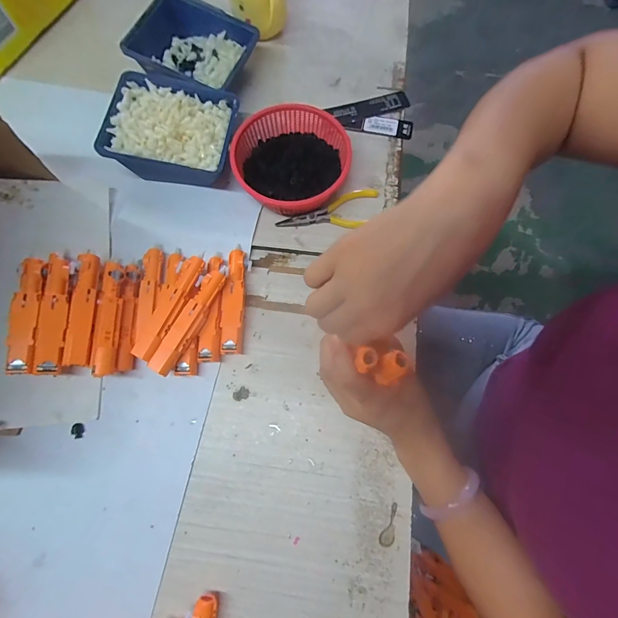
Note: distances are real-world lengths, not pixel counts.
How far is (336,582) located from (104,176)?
0.52 meters

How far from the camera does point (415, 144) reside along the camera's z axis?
4.212 feet

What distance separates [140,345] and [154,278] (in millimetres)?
81

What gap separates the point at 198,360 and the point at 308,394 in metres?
0.12

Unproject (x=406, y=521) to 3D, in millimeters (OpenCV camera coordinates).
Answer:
(94, 205, 326)

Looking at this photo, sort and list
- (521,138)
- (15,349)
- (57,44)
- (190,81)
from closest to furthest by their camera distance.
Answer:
1. (521,138)
2. (15,349)
3. (190,81)
4. (57,44)

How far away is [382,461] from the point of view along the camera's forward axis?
0.34 metres

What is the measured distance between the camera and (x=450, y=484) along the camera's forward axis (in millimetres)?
304

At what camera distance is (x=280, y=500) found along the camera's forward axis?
336 mm

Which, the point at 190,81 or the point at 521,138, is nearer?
the point at 521,138

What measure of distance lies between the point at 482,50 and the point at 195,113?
62.47 inches

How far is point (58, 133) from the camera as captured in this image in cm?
45.2

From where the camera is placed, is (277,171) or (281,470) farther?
(277,171)

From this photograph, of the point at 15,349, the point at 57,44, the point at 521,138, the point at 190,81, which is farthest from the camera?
the point at 57,44

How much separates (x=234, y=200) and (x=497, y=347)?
1.434 ft

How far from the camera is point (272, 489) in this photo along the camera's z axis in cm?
33.8

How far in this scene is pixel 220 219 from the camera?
41.3 cm

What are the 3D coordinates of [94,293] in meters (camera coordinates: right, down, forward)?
(-0.230, -0.017, 0.360)

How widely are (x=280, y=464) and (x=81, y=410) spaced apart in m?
0.22

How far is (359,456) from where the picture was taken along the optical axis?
0.34 meters

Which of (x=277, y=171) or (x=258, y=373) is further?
(x=277, y=171)

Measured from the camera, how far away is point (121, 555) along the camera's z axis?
322mm

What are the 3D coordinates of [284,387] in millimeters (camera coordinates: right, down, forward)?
(-27, 85, 368)
